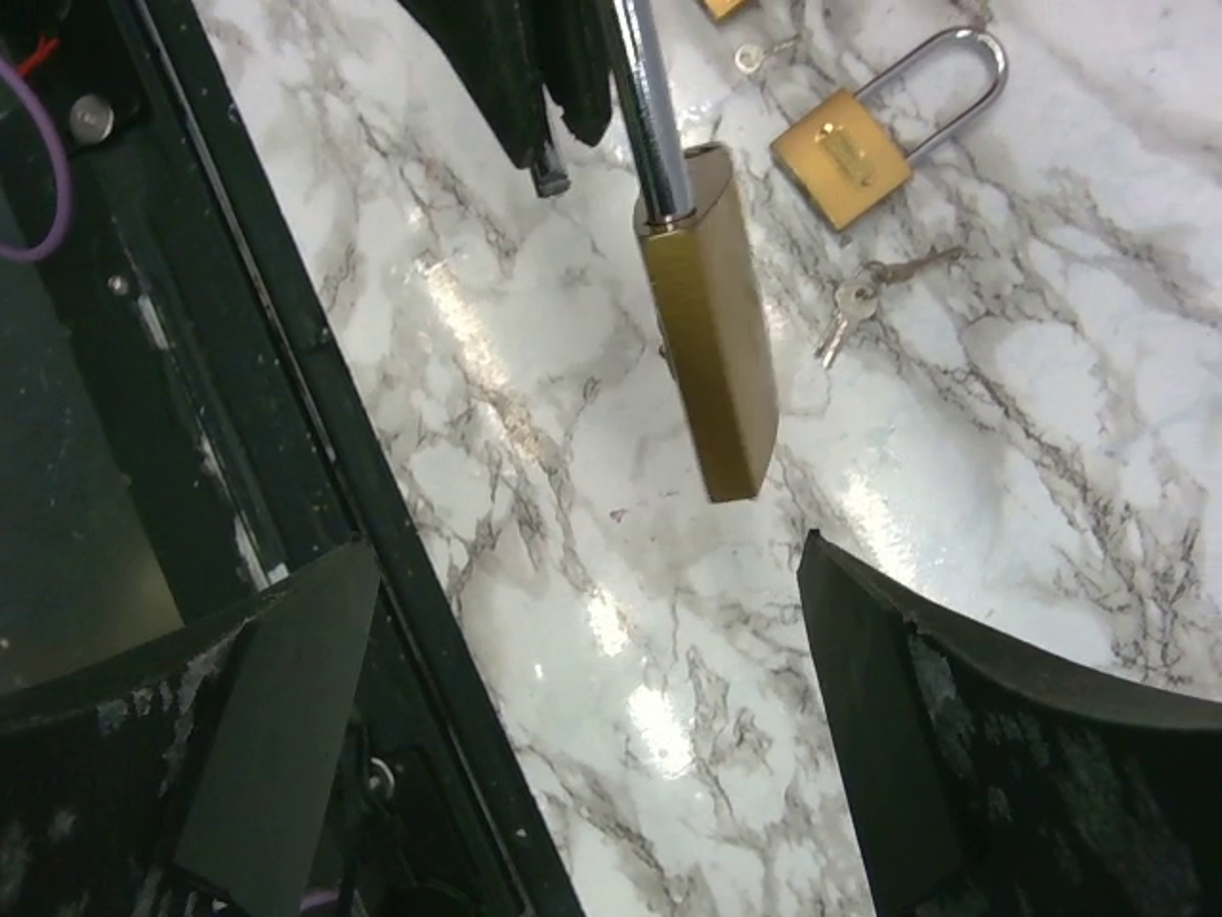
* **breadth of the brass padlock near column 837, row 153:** 5 cm.
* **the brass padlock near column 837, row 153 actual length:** 12 cm.
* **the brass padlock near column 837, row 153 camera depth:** 37 cm.
